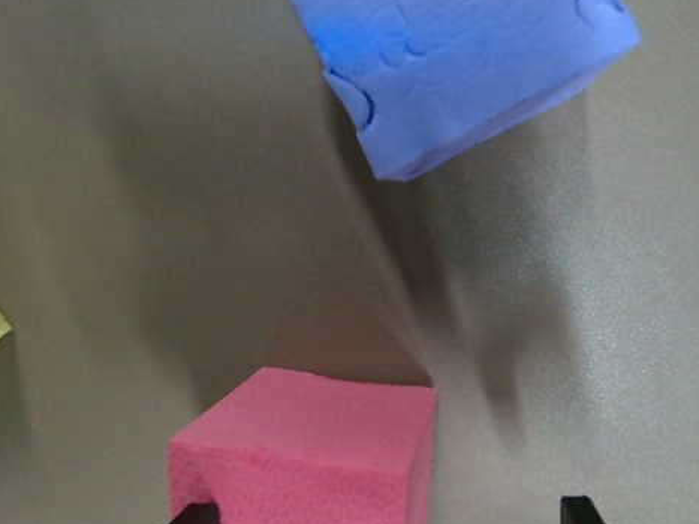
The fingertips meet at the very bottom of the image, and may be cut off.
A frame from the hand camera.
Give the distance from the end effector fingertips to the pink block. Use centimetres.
4.0
